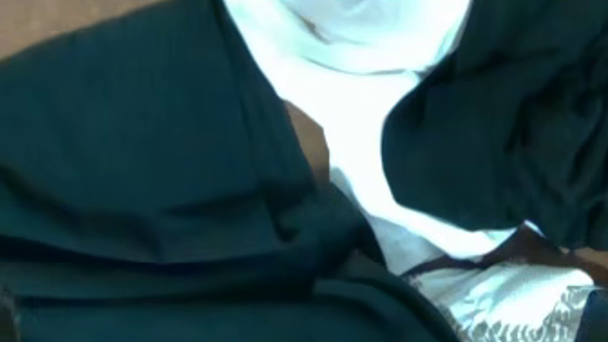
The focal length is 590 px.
Find which of the point at x=480, y=323 and the point at x=198, y=167 lies farther from the camera.
1) the point at x=198, y=167
2) the point at x=480, y=323
1) the point at x=198, y=167
Find which of the point at x=151, y=4 and the point at x=576, y=180 lies farther from the camera.
1) the point at x=151, y=4
2) the point at x=576, y=180
1) the point at x=151, y=4
Find which of the point at x=324, y=172 and the point at x=551, y=96 lies farther from the camera.
1) the point at x=324, y=172
2) the point at x=551, y=96
1) the point at x=324, y=172
In this picture, how far from the camera is the point at x=368, y=297?
1) 12.0 inches
2) 6.1 inches
1) 12.0 inches
